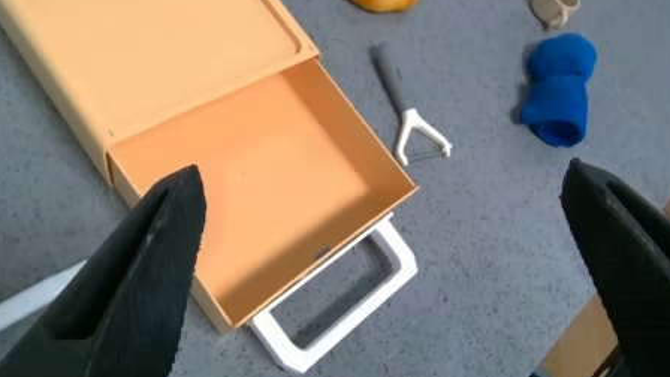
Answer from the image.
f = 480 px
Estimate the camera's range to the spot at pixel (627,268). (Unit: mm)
Roughly 90 millimetres.
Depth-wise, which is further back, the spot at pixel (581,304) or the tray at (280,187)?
The spot at pixel (581,304).
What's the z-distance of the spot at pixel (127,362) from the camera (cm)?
Roughly 7.9 centimetres.
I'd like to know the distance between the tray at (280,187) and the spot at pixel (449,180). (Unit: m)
Roughly 0.186 metres.
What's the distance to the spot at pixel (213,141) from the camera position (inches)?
Roughly 17.0 inches.
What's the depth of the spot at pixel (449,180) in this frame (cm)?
Roughly 51.3 centimetres.
